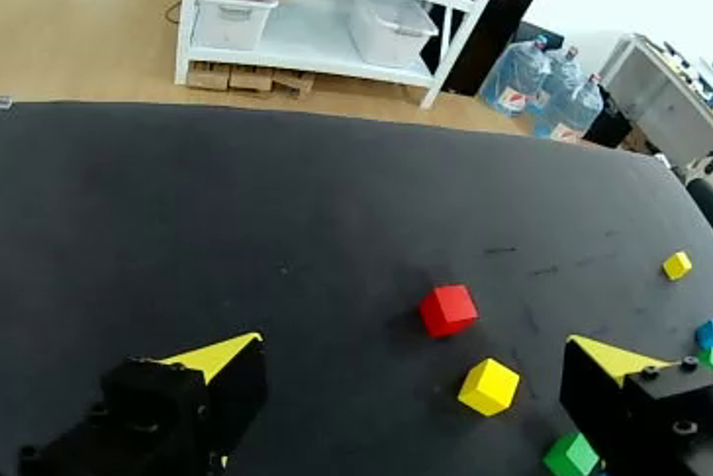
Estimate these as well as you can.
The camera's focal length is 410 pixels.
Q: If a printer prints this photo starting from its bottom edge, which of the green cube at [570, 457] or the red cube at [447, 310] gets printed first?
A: The green cube.
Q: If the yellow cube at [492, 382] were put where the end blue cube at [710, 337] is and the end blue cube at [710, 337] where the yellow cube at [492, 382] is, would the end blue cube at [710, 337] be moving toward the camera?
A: Yes.
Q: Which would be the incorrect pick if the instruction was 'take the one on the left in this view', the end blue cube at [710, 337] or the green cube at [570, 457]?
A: The end blue cube.
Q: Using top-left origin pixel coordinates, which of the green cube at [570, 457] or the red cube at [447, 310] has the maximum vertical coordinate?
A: The green cube.
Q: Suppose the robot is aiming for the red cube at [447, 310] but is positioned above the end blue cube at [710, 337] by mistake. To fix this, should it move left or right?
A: Left.
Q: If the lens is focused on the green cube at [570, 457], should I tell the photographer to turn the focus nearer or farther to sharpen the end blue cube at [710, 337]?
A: Farther.
